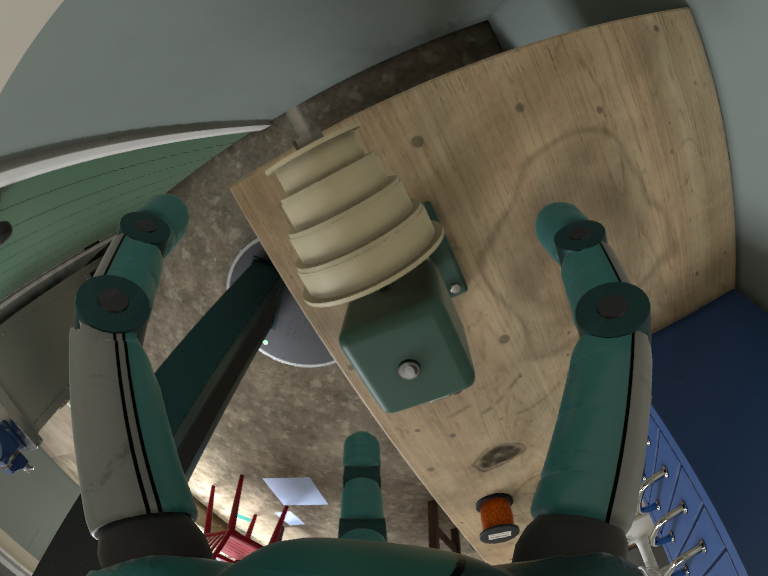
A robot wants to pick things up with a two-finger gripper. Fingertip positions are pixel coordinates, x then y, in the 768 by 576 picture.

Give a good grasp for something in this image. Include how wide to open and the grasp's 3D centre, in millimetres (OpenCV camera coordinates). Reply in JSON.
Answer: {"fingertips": [[475, 526], [519, 517]], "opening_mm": 90, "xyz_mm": [224, 463, 604]}

